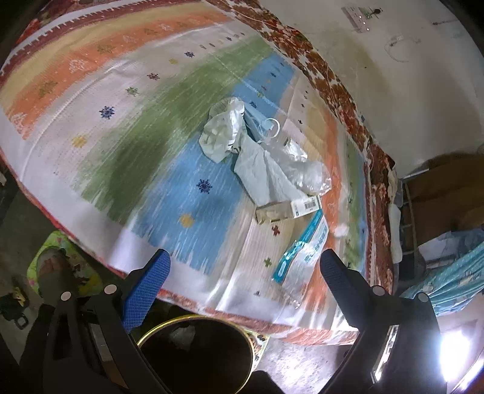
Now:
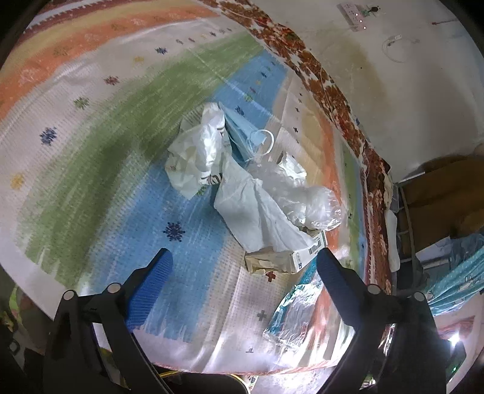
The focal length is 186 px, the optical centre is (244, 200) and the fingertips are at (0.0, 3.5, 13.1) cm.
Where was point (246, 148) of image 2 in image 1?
[258, 132]
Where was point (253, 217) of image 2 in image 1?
[262, 176]
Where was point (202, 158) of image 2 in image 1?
[229, 131]
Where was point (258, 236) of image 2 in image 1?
[266, 192]
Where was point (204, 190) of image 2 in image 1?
[227, 159]
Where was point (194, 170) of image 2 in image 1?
[223, 139]
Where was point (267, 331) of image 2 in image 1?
[272, 278]
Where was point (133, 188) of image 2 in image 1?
[177, 152]
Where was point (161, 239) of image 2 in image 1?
[194, 190]
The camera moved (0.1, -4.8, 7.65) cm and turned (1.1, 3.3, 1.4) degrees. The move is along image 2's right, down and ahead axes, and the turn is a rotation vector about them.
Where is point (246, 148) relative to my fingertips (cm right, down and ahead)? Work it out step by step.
Match in image 1: (258, 132)
Lens distortion: too large to triangulate
Depth by eye ≈ 25.6 cm
Right of the camera ≈ 0.2 cm
Down from the camera ≈ -7.3 cm
Offset = (right, down, depth) - fingertips = (0.2, -7.3, 25.6) - (0.0, 3.5, 13.1) = (0.2, -10.8, 12.5) cm
Would closing now pinch that exact spot? no
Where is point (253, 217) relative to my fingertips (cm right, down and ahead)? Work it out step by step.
Match in image 1: (262, 176)
Lens distortion: small
Corrected for the turn = (262, 176) rotated by (-1.1, -3.3, -1.4) degrees = (251, 179)
Shift in y = 179 - 217 = -38 px
Pixels from centre = 179 - 200 = -21 px
Depth = (focal length · move down - pixels from centre · move ahead) / shift = (186 · (-4.8) - (-21) · 7.65) / (-38) = (-892.8 - (-160.65)) / (-38) = -732.15 / (-38) = 19.3 cm
Right of the camera = (x - centre x) · depth / focal length = (253 - 244) · 19.3 / 186 = 0.9 cm
Down from the camera = (y - centre y) · depth / focal length = (217 - 200) · 19.3 / 186 = 1.8 cm
Offset = (right, down, depth) - fingertips = (0.9, 1.8, 19.3) - (0.0, 3.5, 13.1) = (0.9, -1.7, 6.2) cm
Would closing now pinch that exact spot? no
